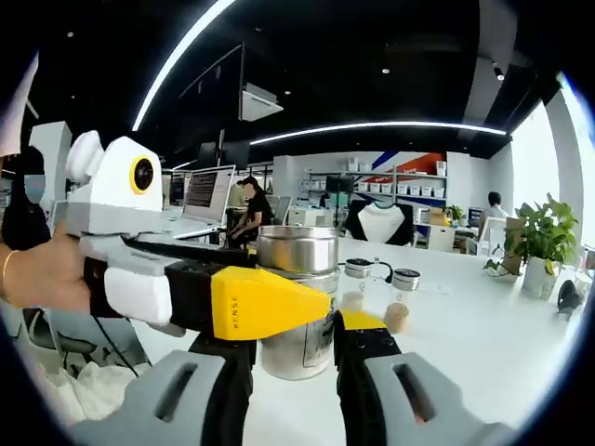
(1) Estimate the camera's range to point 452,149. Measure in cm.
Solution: 339.8 centimetres.
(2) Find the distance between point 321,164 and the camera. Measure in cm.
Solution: 562.2 centimetres.
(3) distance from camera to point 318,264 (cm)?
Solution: 8.7 centimetres.
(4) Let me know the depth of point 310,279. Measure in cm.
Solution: 8.5 centimetres.
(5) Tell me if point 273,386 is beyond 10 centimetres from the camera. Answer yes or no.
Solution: Yes.
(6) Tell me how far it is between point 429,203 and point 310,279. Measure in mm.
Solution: 4930 millimetres.
